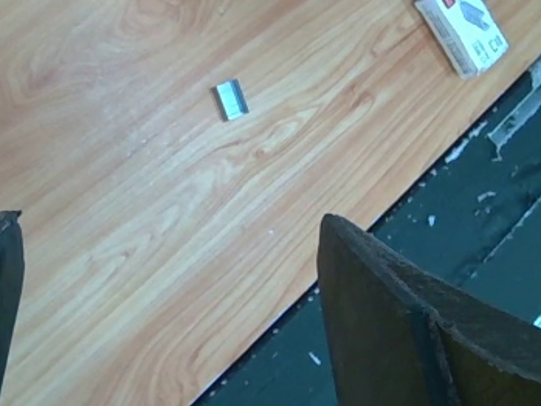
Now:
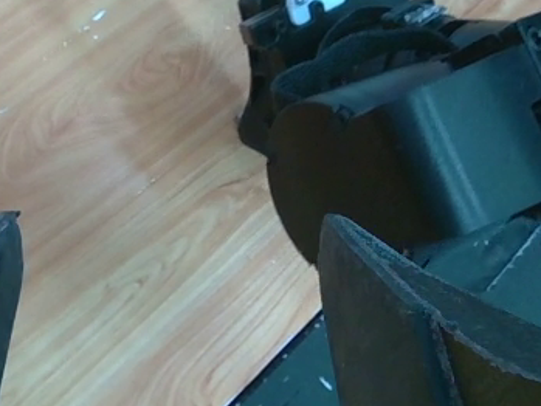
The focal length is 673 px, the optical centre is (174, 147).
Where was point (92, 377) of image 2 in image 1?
[71, 356]
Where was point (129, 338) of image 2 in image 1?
[112, 315]
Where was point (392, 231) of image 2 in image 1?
moved
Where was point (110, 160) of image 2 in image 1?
[97, 117]
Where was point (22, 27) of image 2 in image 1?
out of view
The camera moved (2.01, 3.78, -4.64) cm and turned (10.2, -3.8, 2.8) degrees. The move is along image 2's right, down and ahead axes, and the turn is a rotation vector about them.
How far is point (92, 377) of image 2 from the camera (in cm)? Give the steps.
In image 1: (71, 356)
Lens distortion: small
Corrected for the turn = (71, 356) rotated by (-10.2, 3.8, -2.8) degrees = (124, 499)
Parallax in y = 499 - 377 = 122 px
Pixels from centre = 499 - 147 = 352 px
Depth = (focal length * move down - pixels from centre * move ahead) / parallax = (673 * 3.78 - 352 * (-4.64)) / 122 = (2543.94 - (-1633.28)) / 122 = 4177.22 / 122 = 34.2 cm
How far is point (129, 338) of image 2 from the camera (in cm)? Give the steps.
In image 1: (112, 315)
Lens distortion: small
Corrected for the turn = (112, 315) rotated by (-10.2, 3.8, -2.8) degrees = (166, 451)
Parallax in y = 451 - 338 = 113 px
Pixels from centre = 451 - 147 = 304 px
Depth = (focal length * move down - pixels from centre * move ahead) / parallax = (673 * 3.78 - 304 * (-4.64)) / 113 = (2543.94 - (-1410.56)) / 113 = 3954.5 / 113 = 35.0 cm
